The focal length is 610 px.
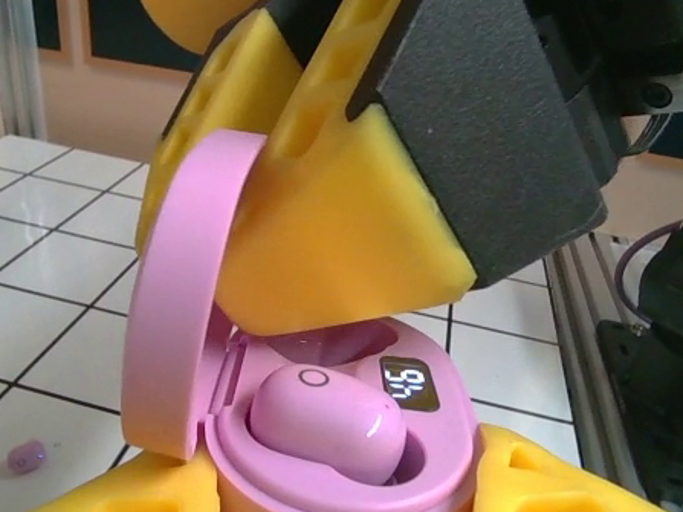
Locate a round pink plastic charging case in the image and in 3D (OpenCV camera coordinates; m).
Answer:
(350,508), at (0.001, 0.029, 0.069)

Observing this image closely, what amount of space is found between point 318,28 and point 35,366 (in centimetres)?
39.0

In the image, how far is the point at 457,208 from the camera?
8.9 centimetres

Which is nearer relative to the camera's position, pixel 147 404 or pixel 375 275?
pixel 147 404

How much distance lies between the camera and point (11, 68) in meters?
0.77

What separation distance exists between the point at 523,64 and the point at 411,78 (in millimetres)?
22

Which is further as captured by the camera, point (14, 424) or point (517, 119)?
point (14, 424)

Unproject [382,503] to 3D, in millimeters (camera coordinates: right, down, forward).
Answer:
(5, 29, 70)

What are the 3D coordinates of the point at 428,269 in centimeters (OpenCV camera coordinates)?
(1.3, 0.2, 9.0)

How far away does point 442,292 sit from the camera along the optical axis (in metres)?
0.09

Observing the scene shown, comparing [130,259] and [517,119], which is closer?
[517,119]

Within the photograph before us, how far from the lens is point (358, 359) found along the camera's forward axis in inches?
4.32

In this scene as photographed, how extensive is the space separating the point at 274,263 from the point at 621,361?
507 millimetres

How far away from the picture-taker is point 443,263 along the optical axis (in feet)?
0.30

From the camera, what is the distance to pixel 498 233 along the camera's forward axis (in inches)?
3.71

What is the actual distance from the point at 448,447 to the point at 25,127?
2.899 feet

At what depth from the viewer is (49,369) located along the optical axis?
0.43m

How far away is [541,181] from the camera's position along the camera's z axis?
9.8cm
